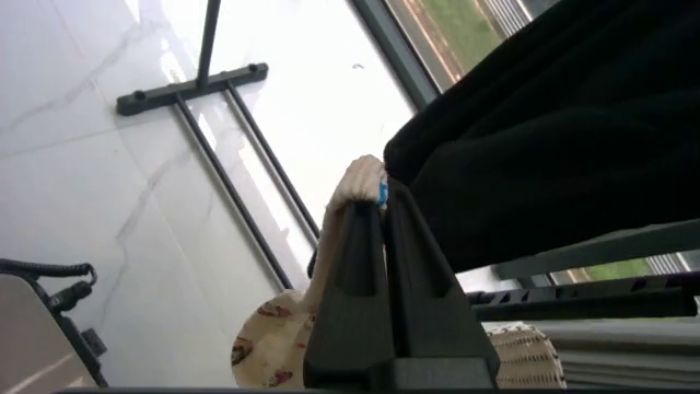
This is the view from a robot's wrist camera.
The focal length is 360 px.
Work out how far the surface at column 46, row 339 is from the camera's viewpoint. Close to 0.467 meters.
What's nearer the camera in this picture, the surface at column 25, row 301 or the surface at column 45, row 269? The surface at column 25, row 301, by the look of it.
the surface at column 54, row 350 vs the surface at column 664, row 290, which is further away The surface at column 54, row 350 is the farther one.
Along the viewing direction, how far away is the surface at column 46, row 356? 0.460 meters from the camera.
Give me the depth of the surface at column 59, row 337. The camera is 0.475 meters from the surface at column 59, row 337.
